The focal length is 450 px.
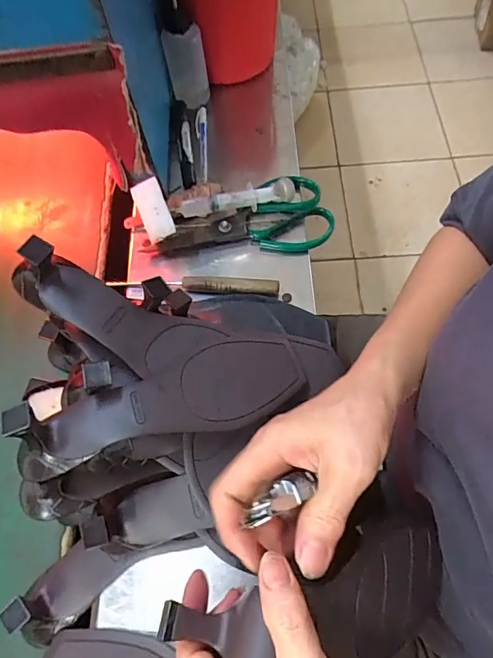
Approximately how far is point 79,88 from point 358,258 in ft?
3.844

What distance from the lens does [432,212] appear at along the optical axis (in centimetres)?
151.3

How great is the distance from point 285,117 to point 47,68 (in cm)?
30.9

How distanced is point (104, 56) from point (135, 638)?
45.6 cm

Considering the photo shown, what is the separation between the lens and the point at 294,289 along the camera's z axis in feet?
1.727

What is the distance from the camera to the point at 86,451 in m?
0.304

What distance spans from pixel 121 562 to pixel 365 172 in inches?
61.05

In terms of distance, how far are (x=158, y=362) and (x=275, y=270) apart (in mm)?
205

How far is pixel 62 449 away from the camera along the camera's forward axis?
12.06 inches

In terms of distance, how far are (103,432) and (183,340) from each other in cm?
10.4

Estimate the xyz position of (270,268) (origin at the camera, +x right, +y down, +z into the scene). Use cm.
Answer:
(2.8, -6.9, 50.6)

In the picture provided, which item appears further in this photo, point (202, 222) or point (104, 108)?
point (202, 222)

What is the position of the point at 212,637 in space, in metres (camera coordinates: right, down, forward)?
(-0.019, 0.172, 0.248)

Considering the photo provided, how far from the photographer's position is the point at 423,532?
31.2 cm

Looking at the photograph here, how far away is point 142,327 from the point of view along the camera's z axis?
37.0 centimetres

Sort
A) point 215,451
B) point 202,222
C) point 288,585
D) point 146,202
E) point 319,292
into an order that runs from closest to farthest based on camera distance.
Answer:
1. point 288,585
2. point 215,451
3. point 146,202
4. point 202,222
5. point 319,292

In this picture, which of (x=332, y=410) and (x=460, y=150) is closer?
(x=332, y=410)

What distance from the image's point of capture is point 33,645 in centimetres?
35.5

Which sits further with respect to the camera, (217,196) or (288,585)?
(217,196)

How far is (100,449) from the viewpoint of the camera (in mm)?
304

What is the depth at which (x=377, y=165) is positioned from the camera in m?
1.612

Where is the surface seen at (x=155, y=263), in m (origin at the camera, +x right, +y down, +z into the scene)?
(-0.100, -0.072, 0.492)

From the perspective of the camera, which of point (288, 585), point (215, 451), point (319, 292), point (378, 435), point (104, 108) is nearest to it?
point (288, 585)
